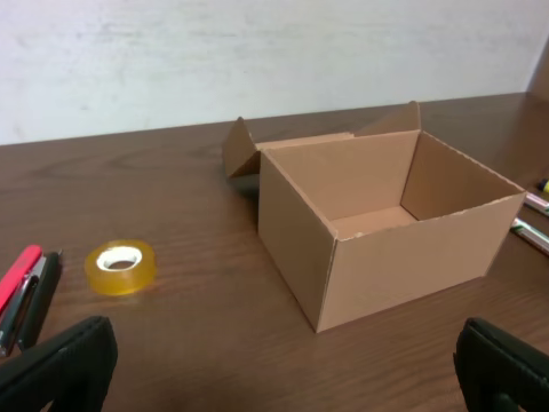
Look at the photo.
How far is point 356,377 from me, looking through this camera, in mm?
Somewhere near 266 mm.
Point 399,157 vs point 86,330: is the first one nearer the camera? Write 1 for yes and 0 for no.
0
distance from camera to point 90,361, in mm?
About 85 mm.
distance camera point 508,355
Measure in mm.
It's roughly 73 mm from the lens.
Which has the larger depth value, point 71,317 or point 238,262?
The farther one is point 238,262.
